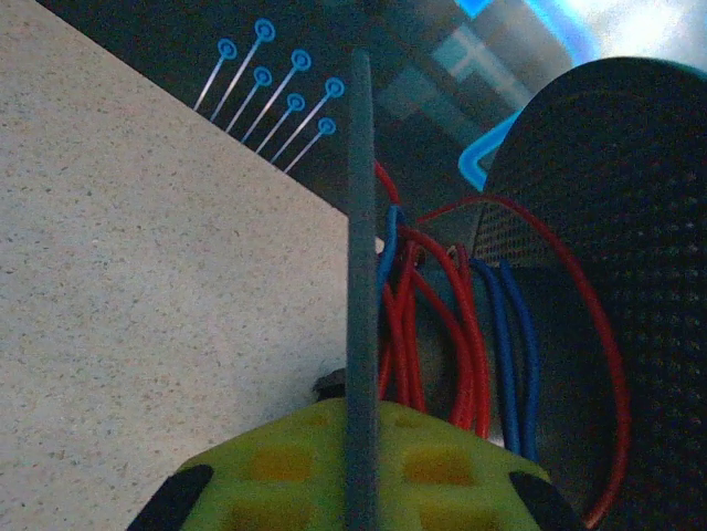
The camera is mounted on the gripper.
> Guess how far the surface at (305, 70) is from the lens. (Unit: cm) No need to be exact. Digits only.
38
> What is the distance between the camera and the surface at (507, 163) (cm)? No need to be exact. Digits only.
16
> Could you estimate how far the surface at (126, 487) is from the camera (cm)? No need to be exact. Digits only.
29
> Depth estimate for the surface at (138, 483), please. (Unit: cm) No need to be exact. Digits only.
30
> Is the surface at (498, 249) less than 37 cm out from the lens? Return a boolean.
True
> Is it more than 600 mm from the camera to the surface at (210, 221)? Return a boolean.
False
